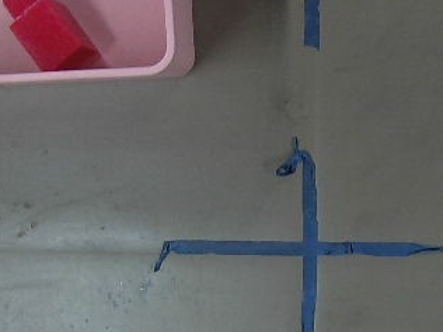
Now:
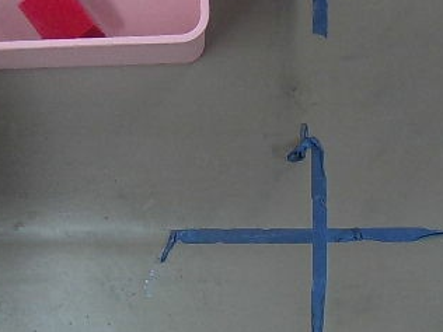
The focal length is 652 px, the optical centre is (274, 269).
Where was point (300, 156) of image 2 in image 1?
[291, 170]
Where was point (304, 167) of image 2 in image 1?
[295, 180]
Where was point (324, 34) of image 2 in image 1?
[316, 46]
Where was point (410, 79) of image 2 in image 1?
[405, 90]
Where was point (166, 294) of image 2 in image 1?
[160, 302]
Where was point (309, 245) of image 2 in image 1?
[299, 258]
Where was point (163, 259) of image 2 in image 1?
[156, 269]
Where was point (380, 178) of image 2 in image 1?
[373, 192]
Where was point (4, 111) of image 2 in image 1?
[6, 124]
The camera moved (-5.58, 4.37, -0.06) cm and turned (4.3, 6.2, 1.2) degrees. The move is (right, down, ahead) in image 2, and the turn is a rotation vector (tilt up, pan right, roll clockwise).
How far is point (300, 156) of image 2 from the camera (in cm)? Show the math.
In image 1: (291, 170)
Lens distortion: small
Corrected for the turn = (291, 170) rotated by (-4.3, -6.2, -1.2) degrees = (219, 220)
Parallax in x = 219 − 300 = -81 px
Pixels from centre = 219 − 274 = -55 px
Depth = (focal length × move right − pixels from centre × move ahead) / parallax = (652 × (-5.58) − (-55) × (-0.06)) / (-81) = (-3638.16 − 3.3) / (-81) = -3641.46 / (-81) = 45.0 cm
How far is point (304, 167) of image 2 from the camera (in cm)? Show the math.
In image 1: (295, 180)
Lens distortion: small
Corrected for the turn = (295, 180) rotated by (-4.3, -6.2, -1.2) degrees = (223, 230)
Parallax in x = 223 − 304 = -81 px
Pixels from centre = 223 − 274 = -51 px
Depth = (focal length × move right − pixels from centre × move ahead) / parallax = (652 × (-5.58) − (-51) × (-0.06)) / (-81) = (-3638.16 − 3.06) / (-81) = -3641.22 / (-81) = 45.0 cm
